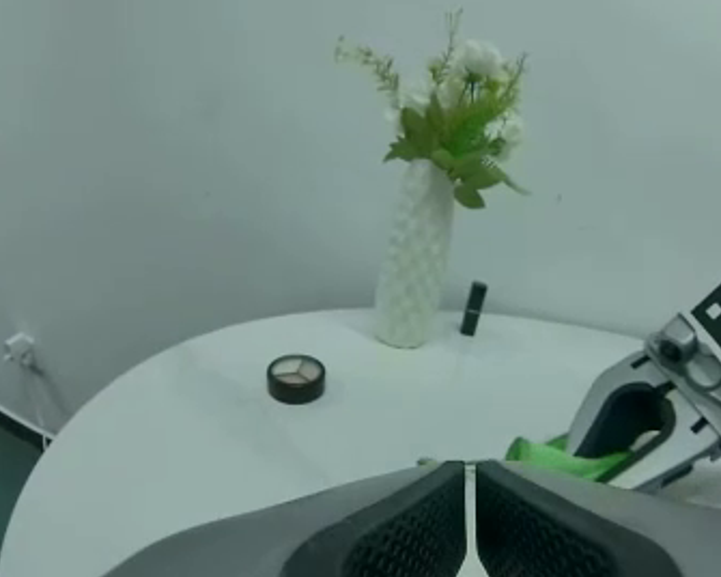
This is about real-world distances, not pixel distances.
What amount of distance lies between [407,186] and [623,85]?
0.438 meters

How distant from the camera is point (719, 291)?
0.119 m

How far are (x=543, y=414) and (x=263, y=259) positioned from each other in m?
0.477

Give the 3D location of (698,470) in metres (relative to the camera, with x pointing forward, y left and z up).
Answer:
(0.180, -0.324, -0.189)

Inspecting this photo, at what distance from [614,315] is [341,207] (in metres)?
0.534

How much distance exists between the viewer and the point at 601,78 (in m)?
0.375

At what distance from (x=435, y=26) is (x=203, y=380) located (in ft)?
1.762

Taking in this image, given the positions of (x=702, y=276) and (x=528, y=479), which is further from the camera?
(x=702, y=276)

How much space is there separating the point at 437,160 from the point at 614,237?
1.297 feet

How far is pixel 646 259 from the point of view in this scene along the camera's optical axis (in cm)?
44.3

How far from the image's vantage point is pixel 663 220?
0.416m

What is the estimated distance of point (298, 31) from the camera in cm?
44.6

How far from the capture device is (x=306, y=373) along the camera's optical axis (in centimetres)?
27.7

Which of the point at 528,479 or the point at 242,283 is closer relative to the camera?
the point at 528,479

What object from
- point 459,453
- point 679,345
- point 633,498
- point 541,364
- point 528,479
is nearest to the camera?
point 633,498

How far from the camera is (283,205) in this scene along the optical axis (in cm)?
52.4

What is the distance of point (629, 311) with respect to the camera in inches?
18.79

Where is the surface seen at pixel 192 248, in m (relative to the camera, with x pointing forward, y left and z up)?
(0.579, 0.297, 0.070)

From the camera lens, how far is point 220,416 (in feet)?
0.797

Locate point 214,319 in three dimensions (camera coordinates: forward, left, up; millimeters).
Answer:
(615, 273, -55)

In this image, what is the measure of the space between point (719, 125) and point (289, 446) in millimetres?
832

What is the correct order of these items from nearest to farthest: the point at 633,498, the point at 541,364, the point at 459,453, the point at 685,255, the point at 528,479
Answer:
1. the point at 633,498
2. the point at 528,479
3. the point at 459,453
4. the point at 541,364
5. the point at 685,255

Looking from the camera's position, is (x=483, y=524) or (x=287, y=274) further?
(x=287, y=274)
